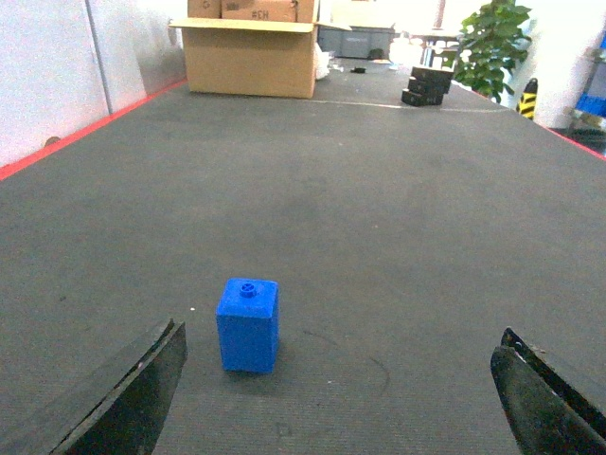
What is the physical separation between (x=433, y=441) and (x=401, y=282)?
0.202m

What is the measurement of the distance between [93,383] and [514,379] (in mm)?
94

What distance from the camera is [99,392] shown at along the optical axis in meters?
0.071

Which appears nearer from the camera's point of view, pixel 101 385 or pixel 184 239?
pixel 101 385

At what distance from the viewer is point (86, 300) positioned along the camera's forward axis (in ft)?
1.361

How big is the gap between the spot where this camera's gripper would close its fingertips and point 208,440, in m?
0.246

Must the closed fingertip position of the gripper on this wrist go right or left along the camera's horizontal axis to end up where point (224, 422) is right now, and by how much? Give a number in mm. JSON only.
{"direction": "left", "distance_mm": 77}

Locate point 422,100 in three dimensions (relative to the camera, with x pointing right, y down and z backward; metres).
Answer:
(0.408, -0.495, -1.395)

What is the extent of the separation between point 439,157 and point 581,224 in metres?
0.348

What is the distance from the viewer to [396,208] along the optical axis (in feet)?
2.125

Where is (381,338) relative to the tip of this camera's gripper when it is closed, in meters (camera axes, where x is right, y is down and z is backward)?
(0.061, 0.081, -0.283)

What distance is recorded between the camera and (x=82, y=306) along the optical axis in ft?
1.331

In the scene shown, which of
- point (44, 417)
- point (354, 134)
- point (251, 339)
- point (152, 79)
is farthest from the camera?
point (152, 79)

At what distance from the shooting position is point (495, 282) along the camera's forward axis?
1.561ft

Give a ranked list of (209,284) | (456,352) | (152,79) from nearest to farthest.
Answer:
1. (456,352)
2. (209,284)
3. (152,79)

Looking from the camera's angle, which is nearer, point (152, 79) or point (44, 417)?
point (44, 417)

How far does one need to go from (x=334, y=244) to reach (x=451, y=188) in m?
0.329

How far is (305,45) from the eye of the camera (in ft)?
4.312

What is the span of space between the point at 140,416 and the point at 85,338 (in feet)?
1.126

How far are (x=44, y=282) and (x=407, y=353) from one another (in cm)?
41.1

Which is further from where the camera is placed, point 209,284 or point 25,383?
point 209,284

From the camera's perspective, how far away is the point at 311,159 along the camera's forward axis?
84.3 cm

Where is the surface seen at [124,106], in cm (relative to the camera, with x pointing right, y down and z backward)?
(-58.2, -40.3, -118.5)

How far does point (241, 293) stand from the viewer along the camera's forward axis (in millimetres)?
321

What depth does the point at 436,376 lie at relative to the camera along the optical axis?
0.345m

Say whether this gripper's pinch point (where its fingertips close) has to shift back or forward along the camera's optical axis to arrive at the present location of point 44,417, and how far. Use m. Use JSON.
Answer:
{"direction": "back", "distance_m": 0.034}

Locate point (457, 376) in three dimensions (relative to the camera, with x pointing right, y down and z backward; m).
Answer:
(0.133, 0.128, -0.346)
